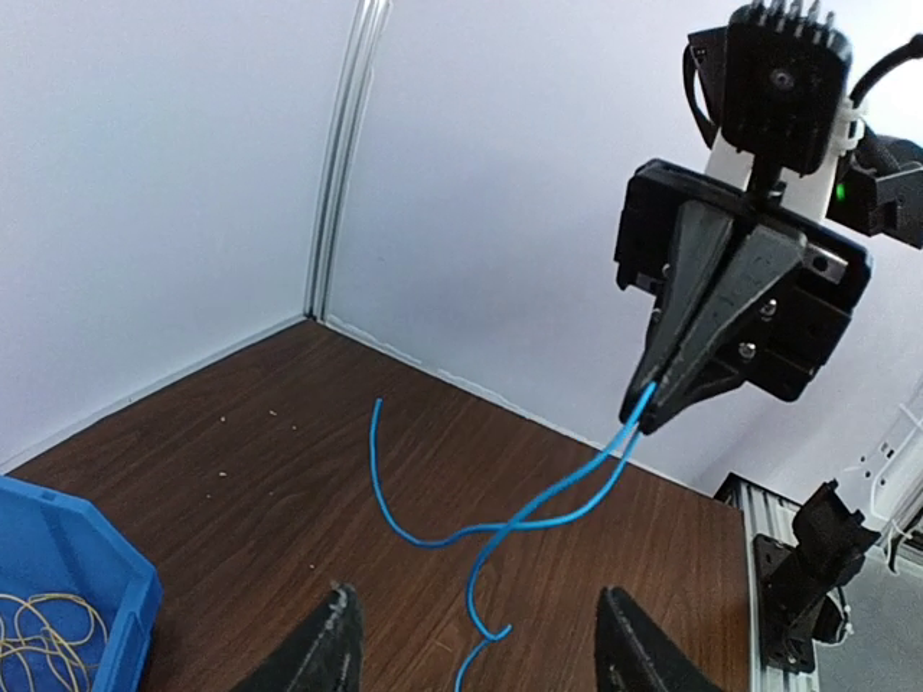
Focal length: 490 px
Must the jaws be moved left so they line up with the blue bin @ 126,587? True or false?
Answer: True
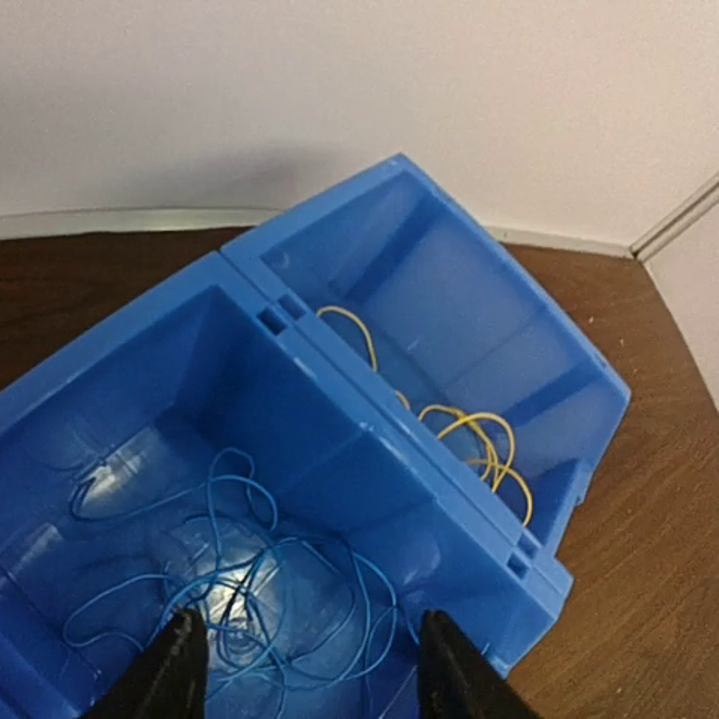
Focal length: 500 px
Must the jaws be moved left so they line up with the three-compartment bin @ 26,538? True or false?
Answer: True
